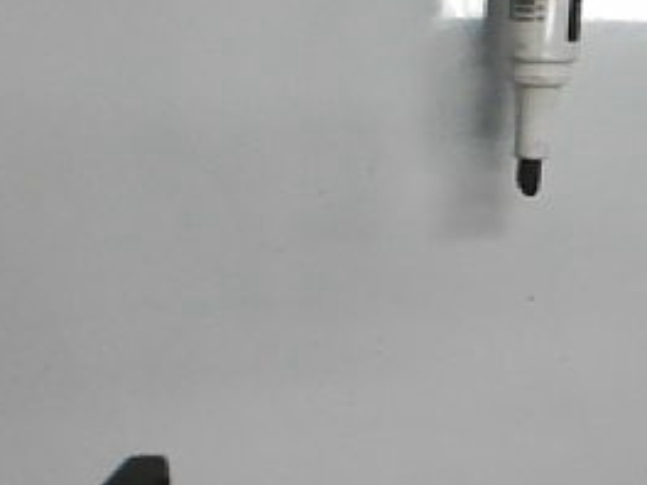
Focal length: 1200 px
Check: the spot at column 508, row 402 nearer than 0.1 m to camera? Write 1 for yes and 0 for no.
0
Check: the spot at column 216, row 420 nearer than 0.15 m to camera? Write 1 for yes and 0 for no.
0
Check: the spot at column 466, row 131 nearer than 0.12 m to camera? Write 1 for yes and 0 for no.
0
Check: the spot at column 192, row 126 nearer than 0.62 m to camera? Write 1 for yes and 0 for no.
1
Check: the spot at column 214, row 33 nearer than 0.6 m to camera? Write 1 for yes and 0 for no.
1
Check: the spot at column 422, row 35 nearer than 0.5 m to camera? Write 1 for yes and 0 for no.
1
